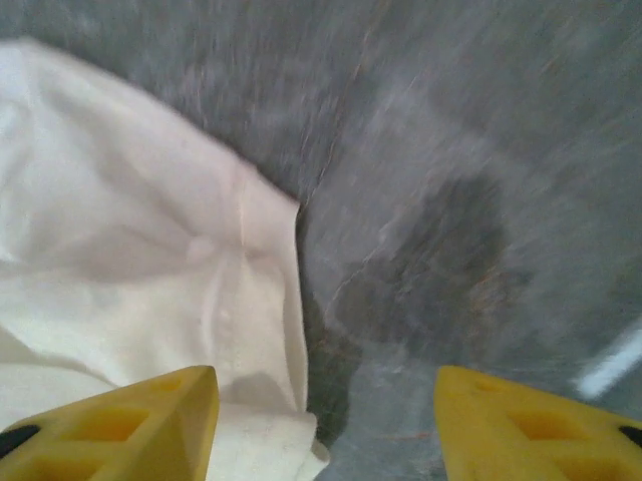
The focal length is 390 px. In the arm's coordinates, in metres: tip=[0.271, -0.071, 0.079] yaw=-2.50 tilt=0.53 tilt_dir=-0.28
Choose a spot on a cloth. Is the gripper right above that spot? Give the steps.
Cloth: pixel (147, 251)
Spot straight below the gripper: (377, 326)
Offset right in the image ≈ -0.092 m
Offset up in the image ≈ 0.027 m
Image right, in the arm's axes = (cos(yaw), sin(yaw)) = (cos(-2.50), sin(-2.50)) = (-0.801, -0.598)
Image up, in the arm's axes = (-sin(yaw), cos(yaw)) = (0.598, -0.801)
Move = offset right × image right + offset up × image up = -0.092 × (-0.801, -0.598) + 0.027 × (0.598, -0.801) = (0.090, 0.033) m
New position = tip + move = (0.271, -0.071) + (0.090, 0.033) = (0.361, -0.038) m
Length of the move = √(0.090² + 0.033²) = 0.096 m
Lined up (within 0.02 m)? 0.096 ≥ 0.02, so no
